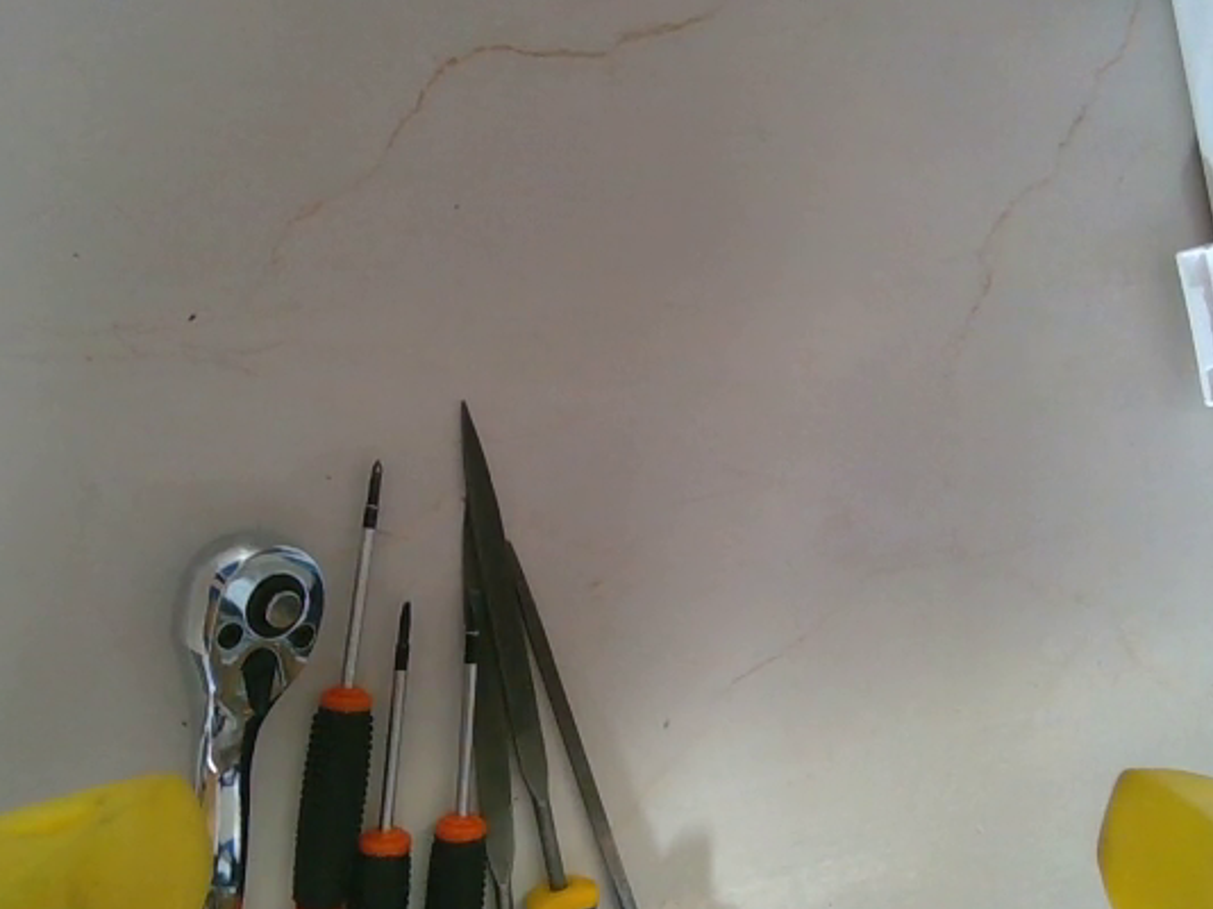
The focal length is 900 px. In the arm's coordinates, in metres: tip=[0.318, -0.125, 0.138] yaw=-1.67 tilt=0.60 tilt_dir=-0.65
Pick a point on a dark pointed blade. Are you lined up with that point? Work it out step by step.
Dark pointed blade: at (487, 528)
Where the gripper would land if lowered straight down: (478, 668)
Gap right in the image ≈ 0.002 m
Gap up in the image ≈ 0.032 m
Image right, in the arm's axes = (cos(yaw), sin(yaw)) = (cos(-1.67), sin(-1.67)) = (-0.099, -0.995)
Image up, in the arm's axes = (-sin(yaw), cos(yaw)) = (0.995, -0.099)
Move = gap right × image right + gap up × image up = 0.002 × (-0.099, -0.995) + 0.032 × (0.995, -0.099) = (0.032, -0.005) m
New position = tip + move = (0.318, -0.125) + (0.032, -0.005) = (0.350, -0.130) m
Length of the move = √(0.032² + (-0.005)²) = 0.032 m
Lined up (within 0.02 m)? 0.032 ≥ 0.02, so no
